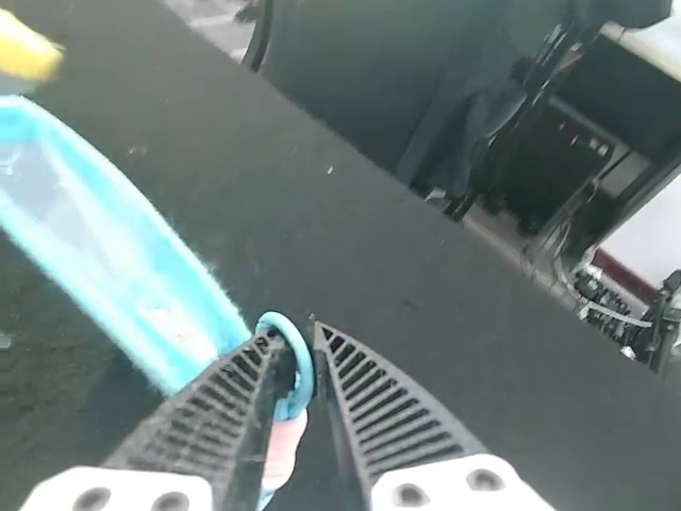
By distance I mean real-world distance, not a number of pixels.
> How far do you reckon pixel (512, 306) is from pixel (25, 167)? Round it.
around 40 cm
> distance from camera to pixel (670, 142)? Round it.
around 122 cm
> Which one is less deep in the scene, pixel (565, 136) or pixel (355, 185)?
pixel (355, 185)
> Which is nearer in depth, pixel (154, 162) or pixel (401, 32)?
pixel (154, 162)
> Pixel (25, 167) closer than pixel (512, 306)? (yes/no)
yes
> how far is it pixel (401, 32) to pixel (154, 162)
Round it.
around 42 cm
